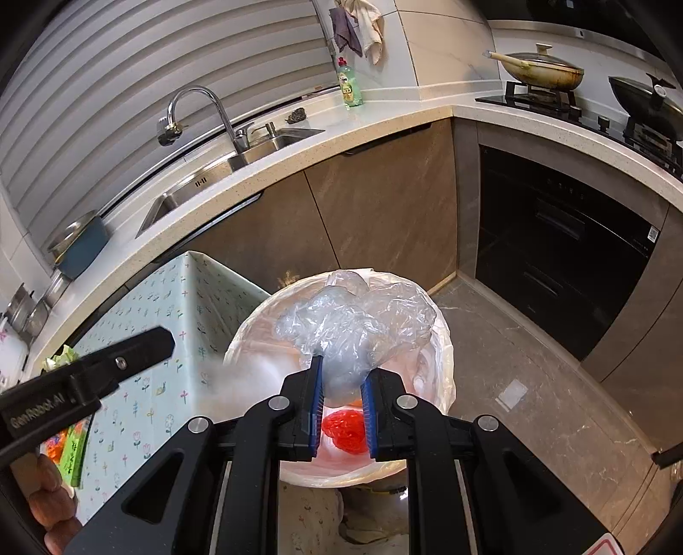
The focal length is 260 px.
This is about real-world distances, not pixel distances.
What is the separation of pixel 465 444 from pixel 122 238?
920 millimetres

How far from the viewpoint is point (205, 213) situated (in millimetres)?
483

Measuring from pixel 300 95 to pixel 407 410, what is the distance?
49.21 inches

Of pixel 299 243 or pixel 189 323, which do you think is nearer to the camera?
pixel 189 323

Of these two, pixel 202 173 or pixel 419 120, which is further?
pixel 202 173

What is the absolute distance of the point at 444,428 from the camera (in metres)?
0.07

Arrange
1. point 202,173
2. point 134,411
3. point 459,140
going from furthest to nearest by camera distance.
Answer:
point 202,173 > point 459,140 > point 134,411

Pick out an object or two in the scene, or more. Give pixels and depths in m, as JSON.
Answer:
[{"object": "oven", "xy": [555, 256], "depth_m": 0.601}]

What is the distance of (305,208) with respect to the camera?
613 millimetres

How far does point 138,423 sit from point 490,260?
109.1 cm

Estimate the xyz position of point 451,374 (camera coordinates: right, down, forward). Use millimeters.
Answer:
(93, 75, 206)

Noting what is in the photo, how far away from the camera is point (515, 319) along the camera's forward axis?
918 mm

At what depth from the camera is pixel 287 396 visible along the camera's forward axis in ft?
0.28

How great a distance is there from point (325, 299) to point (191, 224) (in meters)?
0.48

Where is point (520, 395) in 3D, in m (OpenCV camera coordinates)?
(0.630, 0.386, 0.730)

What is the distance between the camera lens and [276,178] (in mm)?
521

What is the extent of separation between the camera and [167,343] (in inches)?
4.58

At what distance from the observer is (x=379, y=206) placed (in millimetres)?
717
